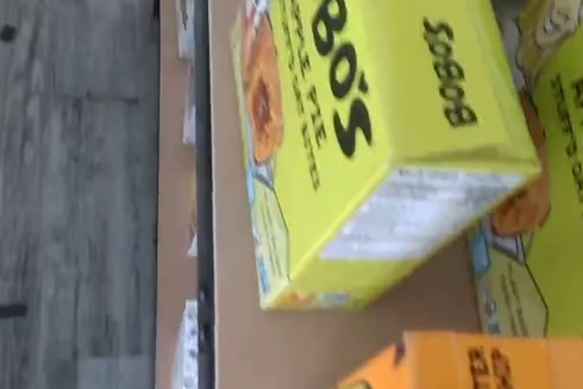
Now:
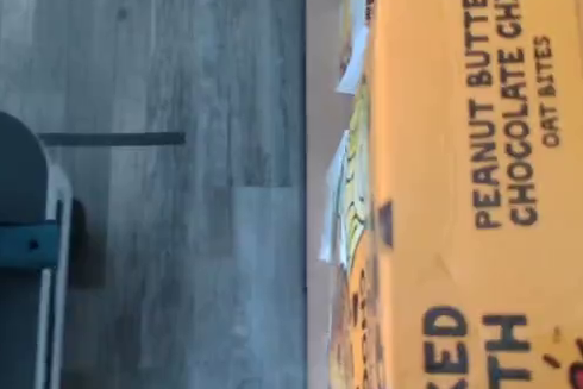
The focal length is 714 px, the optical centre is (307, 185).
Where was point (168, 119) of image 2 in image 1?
[10, 289]
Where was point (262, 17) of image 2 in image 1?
[115, 182]
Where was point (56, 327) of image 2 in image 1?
out of view
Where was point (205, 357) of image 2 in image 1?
out of view
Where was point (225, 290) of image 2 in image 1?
out of view
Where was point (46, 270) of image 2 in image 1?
out of view
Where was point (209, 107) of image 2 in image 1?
[56, 275]
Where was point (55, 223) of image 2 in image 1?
out of view
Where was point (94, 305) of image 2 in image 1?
out of view
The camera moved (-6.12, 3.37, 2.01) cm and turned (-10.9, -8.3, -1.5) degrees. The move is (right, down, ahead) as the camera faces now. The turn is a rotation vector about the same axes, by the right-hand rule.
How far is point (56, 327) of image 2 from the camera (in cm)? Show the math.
Same point in image 1: out of view, so can't triangulate
Estimated depth ≈ 70.4 cm
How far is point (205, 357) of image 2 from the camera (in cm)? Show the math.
Same point in image 1: out of view, so can't triangulate
Estimated depth ≈ 95.6 cm
